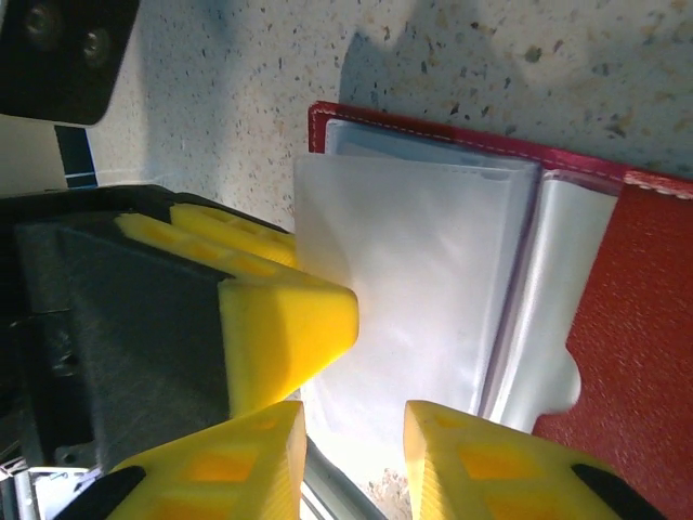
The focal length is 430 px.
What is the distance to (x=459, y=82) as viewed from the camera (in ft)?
0.350

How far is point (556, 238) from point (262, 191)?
14.4 centimetres

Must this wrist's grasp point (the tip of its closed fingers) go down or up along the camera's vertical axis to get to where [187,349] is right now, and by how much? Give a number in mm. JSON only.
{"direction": "up", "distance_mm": 17}

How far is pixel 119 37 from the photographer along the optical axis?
0.398ft

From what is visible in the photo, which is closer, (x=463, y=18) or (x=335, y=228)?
(x=463, y=18)

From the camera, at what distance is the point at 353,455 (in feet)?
0.655

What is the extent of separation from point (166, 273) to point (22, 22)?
0.067 meters

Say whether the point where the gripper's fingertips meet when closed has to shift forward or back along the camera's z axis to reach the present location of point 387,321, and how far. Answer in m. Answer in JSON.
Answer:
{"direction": "forward", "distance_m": 0.040}

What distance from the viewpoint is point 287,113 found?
169 mm

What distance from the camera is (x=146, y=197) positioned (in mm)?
126

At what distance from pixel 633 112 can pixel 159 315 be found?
102mm

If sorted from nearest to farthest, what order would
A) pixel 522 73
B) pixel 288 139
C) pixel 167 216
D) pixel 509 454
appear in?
pixel 509 454 < pixel 522 73 < pixel 167 216 < pixel 288 139

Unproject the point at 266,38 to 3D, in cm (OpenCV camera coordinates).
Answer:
(-3.2, -9.0, 16.7)

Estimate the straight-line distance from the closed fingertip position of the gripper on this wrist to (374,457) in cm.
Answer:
10.6

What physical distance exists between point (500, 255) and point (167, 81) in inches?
9.76

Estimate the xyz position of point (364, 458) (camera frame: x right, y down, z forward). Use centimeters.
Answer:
(0.7, 8.9, 19.2)

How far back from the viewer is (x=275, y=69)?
168 millimetres

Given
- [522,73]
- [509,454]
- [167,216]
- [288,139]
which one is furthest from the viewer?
[288,139]

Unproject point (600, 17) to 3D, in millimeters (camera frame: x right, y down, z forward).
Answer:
(48, -47, 80)

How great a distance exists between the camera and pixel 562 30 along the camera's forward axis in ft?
0.281

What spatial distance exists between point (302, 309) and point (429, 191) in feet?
0.146

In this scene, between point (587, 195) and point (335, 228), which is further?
point (335, 228)

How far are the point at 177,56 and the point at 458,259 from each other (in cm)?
21.7

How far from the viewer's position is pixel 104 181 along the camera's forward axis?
0.504m

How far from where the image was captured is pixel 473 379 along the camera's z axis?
0.114 meters

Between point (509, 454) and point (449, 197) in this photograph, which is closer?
point (509, 454)

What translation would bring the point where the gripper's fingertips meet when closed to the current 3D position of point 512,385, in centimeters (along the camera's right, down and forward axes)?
(4.0, -0.4, 1.4)
